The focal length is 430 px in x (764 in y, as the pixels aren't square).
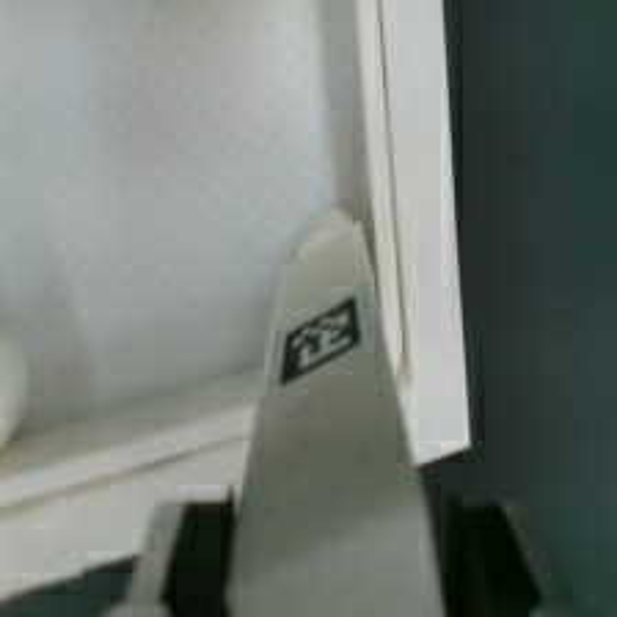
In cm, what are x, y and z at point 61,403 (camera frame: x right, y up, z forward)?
(-11.9, -2.7, 20.7)

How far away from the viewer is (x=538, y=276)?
194mm

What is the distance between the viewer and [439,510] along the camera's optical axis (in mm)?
215

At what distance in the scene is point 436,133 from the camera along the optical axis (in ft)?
0.515

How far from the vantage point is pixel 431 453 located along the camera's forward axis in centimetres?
17.8

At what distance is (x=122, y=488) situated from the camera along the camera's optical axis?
185 millimetres

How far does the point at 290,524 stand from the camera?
7.5 centimetres

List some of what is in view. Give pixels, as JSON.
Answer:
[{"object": "leg", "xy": [331, 387]}]

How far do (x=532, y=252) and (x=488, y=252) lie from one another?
0.019 metres

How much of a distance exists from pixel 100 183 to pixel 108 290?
0.027 meters

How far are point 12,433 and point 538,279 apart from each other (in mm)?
242

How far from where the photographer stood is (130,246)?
19.5 cm

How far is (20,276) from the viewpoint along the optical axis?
19.9 centimetres

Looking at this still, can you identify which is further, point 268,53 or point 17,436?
point 17,436

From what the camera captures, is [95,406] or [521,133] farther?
[95,406]

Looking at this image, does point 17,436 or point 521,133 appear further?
point 17,436

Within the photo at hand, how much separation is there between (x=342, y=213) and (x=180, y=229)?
0.072 m

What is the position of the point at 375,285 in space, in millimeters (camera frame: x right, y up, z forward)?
(25, 4, 172)
